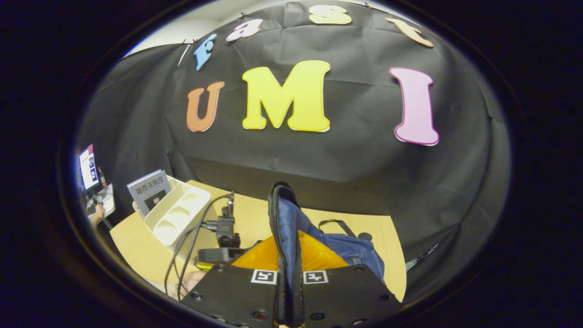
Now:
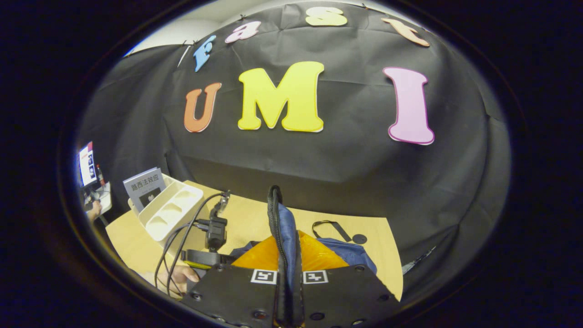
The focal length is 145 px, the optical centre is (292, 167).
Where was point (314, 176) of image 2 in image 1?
[321, 176]
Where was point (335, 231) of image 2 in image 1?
[341, 229]
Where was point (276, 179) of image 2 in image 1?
[282, 178]
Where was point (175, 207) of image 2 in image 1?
[182, 210]
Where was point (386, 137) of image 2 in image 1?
[392, 137]
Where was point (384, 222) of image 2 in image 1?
[389, 220]
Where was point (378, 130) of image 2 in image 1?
[384, 131]
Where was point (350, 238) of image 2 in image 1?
[356, 236]
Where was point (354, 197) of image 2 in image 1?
[360, 197]
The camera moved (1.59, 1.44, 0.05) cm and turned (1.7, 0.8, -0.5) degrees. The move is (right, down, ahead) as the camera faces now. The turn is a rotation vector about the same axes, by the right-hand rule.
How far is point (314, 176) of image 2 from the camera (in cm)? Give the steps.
In image 1: (321, 176)
Lens distortion: small
With the camera's turn undone = (321, 176) rotated by (-1.7, -0.8, 0.5) degrees = (319, 181)
Disparity in x = 319 - 314 = 5 px, too small to triangulate
Depth: about 49.8 cm
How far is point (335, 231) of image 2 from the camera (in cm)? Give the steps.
In image 1: (341, 229)
Lens distortion: too large to triangulate
Depth: about 46.0 cm
